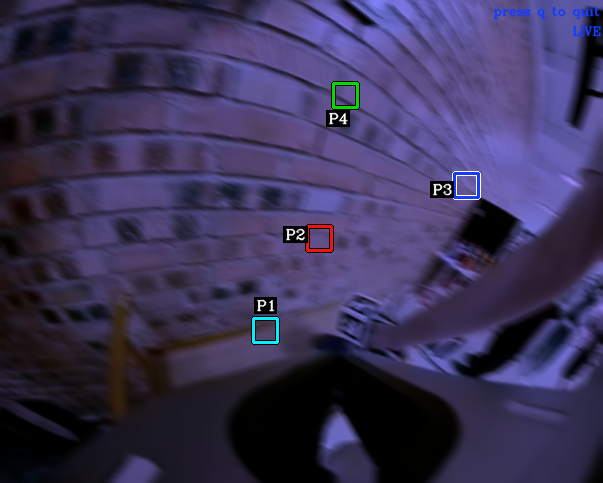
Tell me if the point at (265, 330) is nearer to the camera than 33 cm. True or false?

False.

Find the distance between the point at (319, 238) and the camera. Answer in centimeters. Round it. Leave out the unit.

49

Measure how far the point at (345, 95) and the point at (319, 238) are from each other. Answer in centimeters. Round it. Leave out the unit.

32

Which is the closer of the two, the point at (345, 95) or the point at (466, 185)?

point at (345, 95)

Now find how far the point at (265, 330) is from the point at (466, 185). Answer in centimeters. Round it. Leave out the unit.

114

